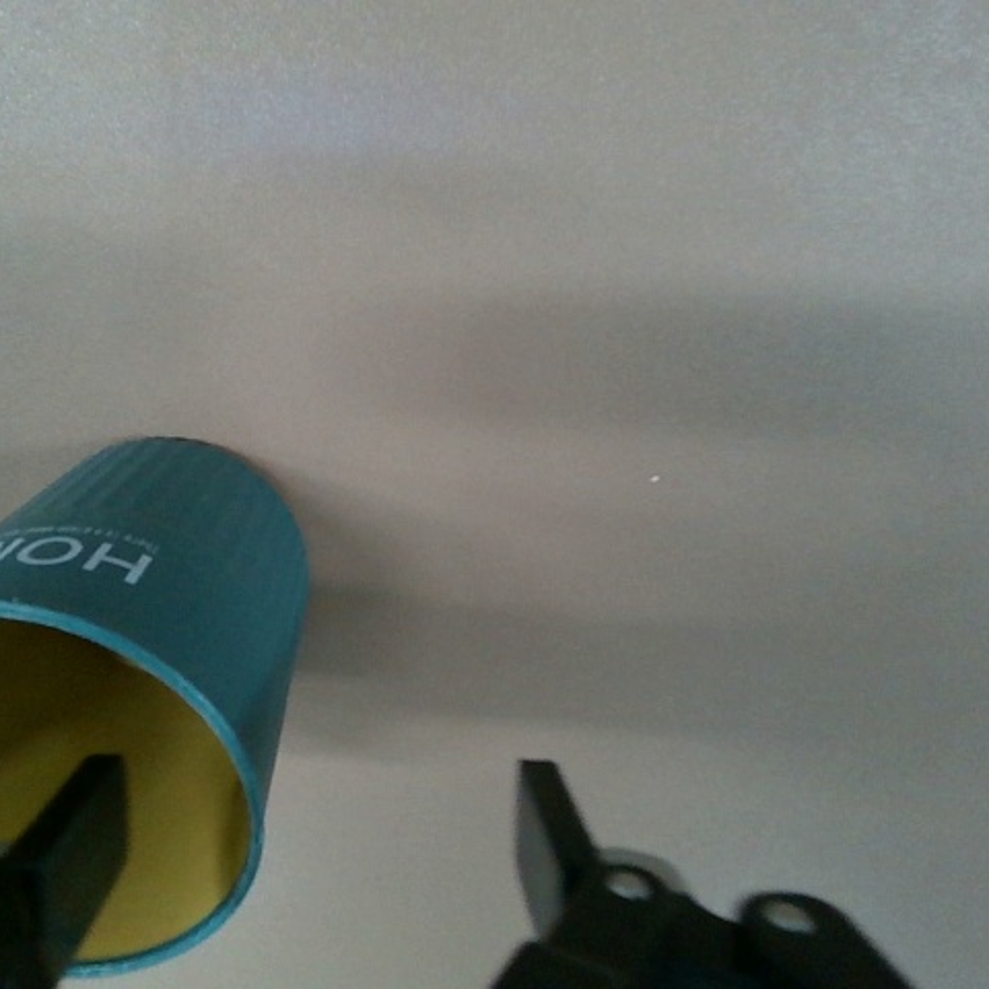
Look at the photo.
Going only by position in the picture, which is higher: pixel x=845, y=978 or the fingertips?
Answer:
the fingertips
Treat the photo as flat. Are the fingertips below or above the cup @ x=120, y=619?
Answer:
below
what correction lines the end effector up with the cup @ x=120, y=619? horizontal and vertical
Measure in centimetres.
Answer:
3.1 cm to the left, then 4.4 cm up
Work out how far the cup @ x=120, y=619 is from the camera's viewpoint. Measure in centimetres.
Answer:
approximately 12.9 cm
